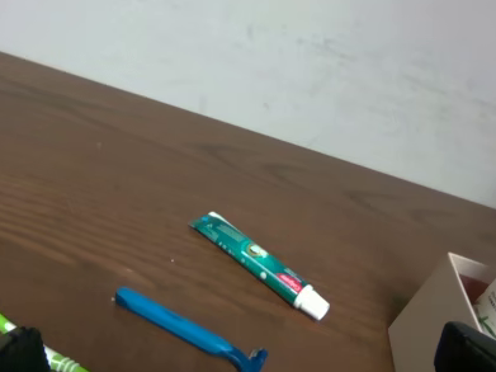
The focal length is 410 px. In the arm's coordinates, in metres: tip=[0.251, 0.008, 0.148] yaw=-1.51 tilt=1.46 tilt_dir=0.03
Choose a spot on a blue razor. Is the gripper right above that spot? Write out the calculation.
Blue razor: pixel (192, 337)
Going straight down, the gripper lands: below the picture
Error right in the picture ≈ 0.021 m
Error up in the picture ≈ 0.124 m
Picture right, in the arm's axes = (cos(yaw), sin(yaw)) = (cos(-1.51), sin(-1.51)) = (0.061, -0.998)
Picture up, in the arm's axes = (-sin(yaw), cos(yaw)) = (0.998, 0.061)
Move = error right × picture right + error up × picture up = 0.021 × (0.061, -0.998) + 0.124 × (0.998, 0.061) = (0.125, -0.013) m
New position = tip + move = (0.251, 0.008) + (0.125, -0.013) = (0.376, -0.005) m
Length of the move = √(0.125² + (-0.013)²) = 0.126 m
Lined up (within 0.02 m)? 0.126 ≥ 0.02, so no
